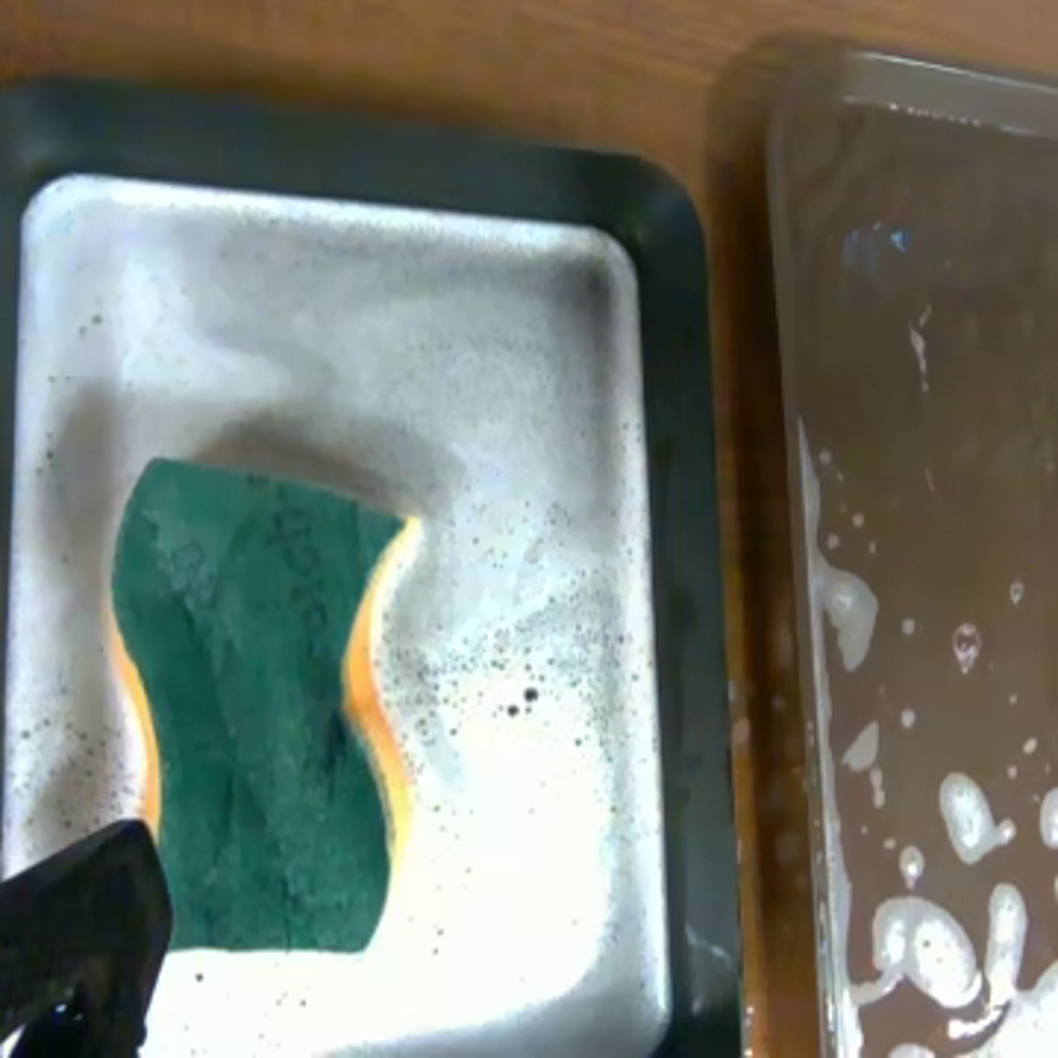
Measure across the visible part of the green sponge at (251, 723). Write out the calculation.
Physical size ≈ 11.2 cm
Edges: (244, 951), (260, 478)
Apparent size = √((260 - 244)² + (951 - 478)²) = 473 px
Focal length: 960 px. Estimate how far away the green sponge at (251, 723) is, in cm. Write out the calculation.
Depth = focal length × physical size / apparent size = 960 × 11.2 / 473 = 22.7 cm
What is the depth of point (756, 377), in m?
0.327
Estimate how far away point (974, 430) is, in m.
0.355
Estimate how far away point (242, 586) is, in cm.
23.0
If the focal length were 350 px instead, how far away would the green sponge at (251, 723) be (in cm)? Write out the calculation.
Depth = focal length × physical size / apparent size = 350 × 11.2 / 473 = 8.3 cm
